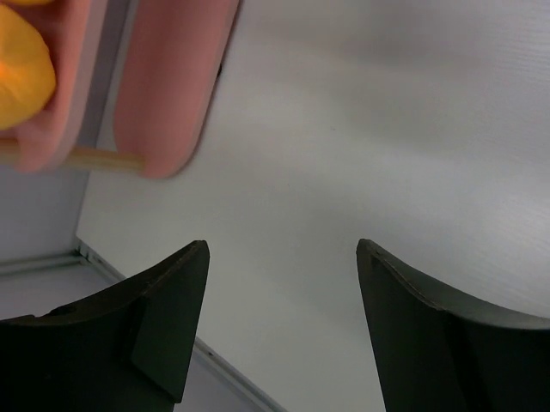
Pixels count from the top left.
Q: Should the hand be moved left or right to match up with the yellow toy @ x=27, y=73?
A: Left.
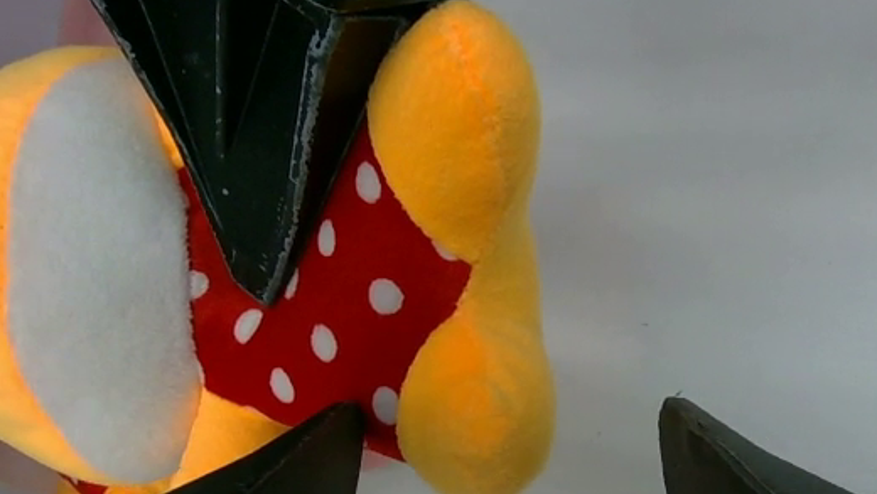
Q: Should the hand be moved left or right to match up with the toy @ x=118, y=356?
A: Left.
